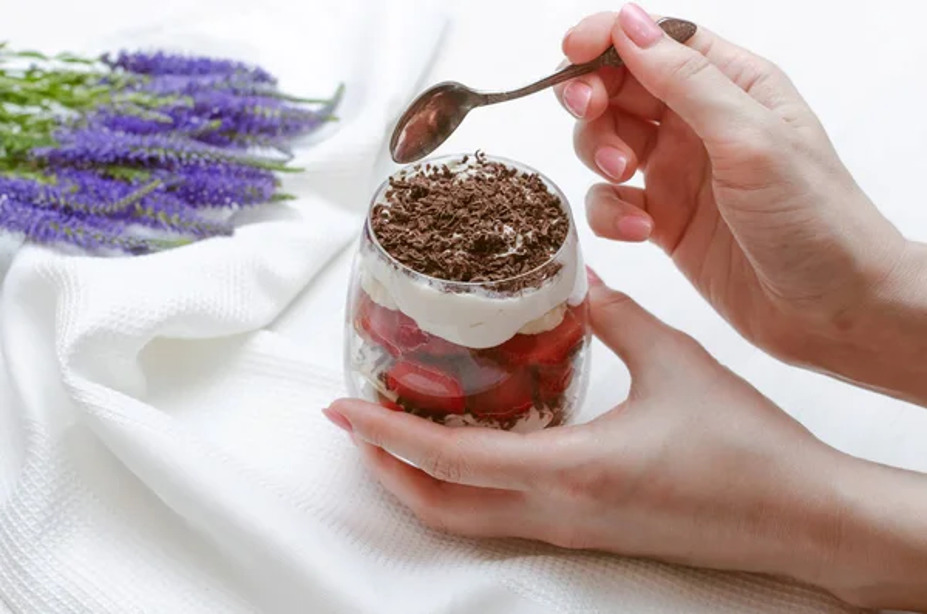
the dessert in glass jar aperture needed:
86 millimetres.
the red strawberry piece seen at x=546, y=342 longest visible dimension:
31 millimetres.
estimated depth of the metal spoon seen at x=461, y=101:
625 millimetres.
object length the metal spoon seen at x=461, y=101:
124 millimetres.
true distance the dessert in glass jar seen at x=468, y=299 to the red strawberry piece seen at x=546, y=342:
41 millimetres.
